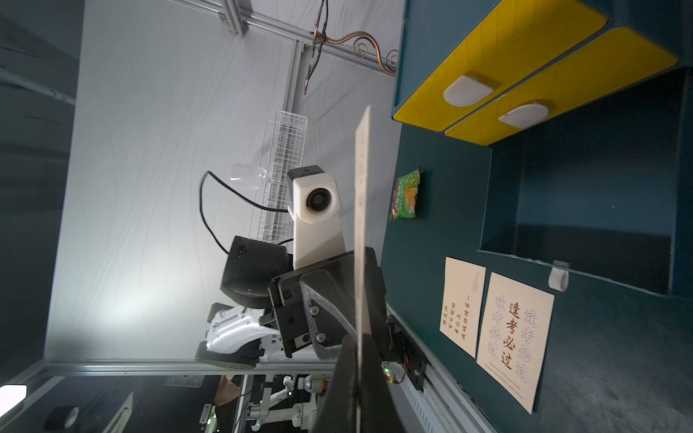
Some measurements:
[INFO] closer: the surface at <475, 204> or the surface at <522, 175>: The surface at <522, 175>.
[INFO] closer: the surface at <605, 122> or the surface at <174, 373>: The surface at <605, 122>.
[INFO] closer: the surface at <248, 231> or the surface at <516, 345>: The surface at <516, 345>.
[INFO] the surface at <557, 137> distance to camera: 0.325 m.
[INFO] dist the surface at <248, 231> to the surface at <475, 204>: 0.650 m.
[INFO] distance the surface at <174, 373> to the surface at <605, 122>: 1.108 m.
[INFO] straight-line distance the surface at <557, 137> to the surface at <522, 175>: 0.061 m.
